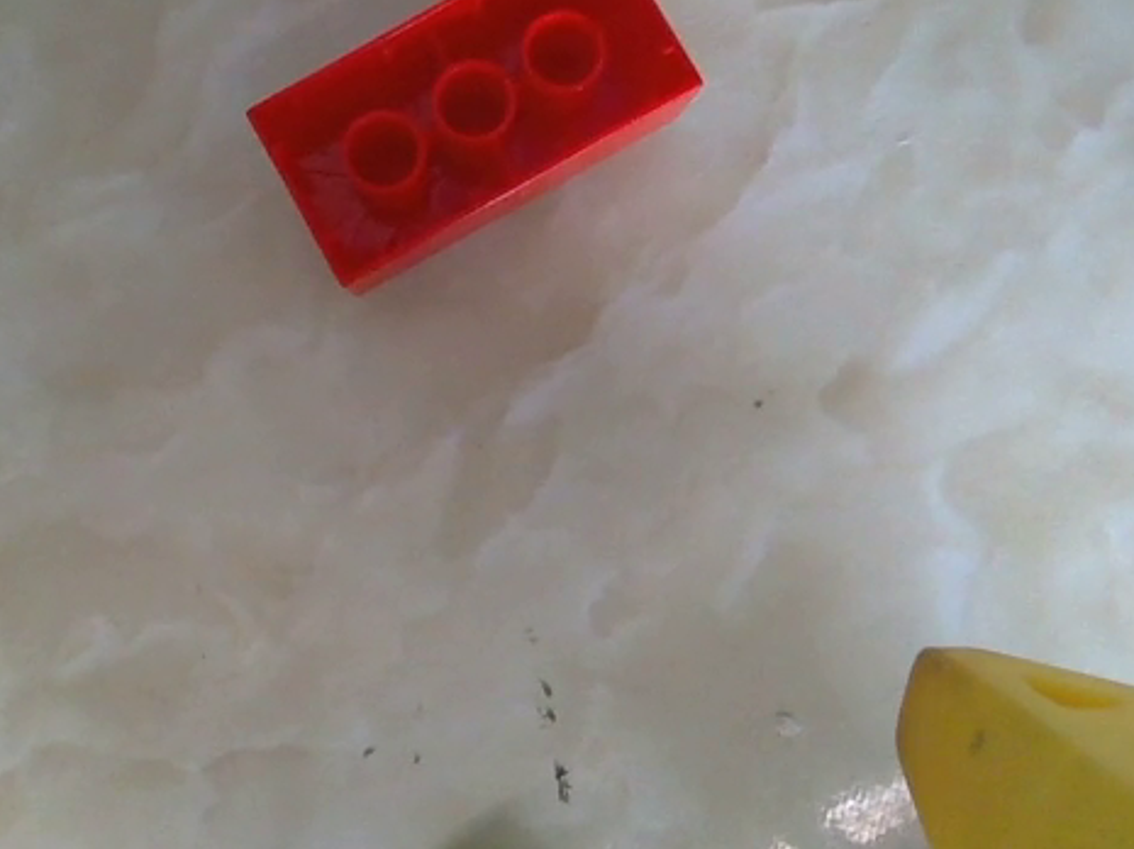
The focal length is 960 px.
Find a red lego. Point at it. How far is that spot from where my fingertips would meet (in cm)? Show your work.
Where the fingertips would meet: pixel (433, 699), depth ≈ 9.3 cm
Red lego: pixel (542, 69), depth ≈ 15.1 cm
Ahead = object depth - fingertip depth = 15.1 - 9.3 = 5.8 cm
Right of the fingertips ≈ 1.7 cm
Down from the fingertips ≈ -7.7 cm
Total distance = √(ahead² + right² + down²) = √(5.8² + 1.7² + (-7.7)²) = 9.8 cm
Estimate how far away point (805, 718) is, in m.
0.163
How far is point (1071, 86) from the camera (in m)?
0.168
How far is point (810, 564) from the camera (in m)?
0.165
